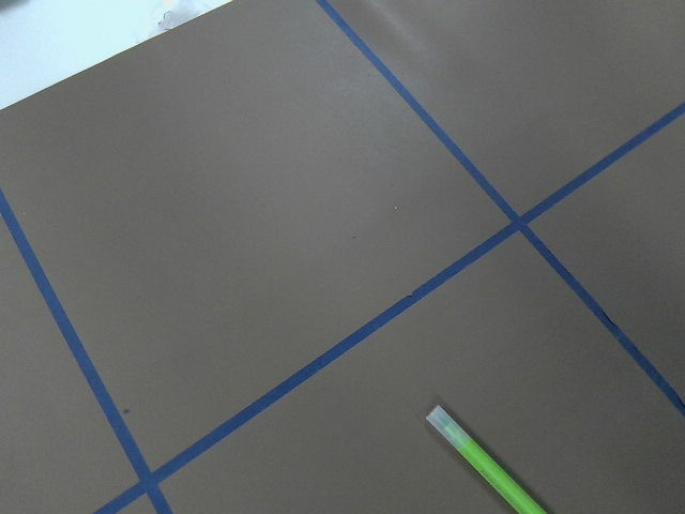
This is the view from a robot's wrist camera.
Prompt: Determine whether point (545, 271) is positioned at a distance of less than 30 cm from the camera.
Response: Nope

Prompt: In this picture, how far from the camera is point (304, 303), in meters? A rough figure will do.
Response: Approximately 0.46 m

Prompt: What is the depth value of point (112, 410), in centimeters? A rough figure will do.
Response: Approximately 42 cm

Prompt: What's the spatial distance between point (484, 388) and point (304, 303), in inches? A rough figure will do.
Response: Approximately 7 in

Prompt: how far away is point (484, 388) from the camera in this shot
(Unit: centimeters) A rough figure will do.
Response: Approximately 44 cm

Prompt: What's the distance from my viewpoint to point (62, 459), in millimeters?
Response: Approximately 401 mm

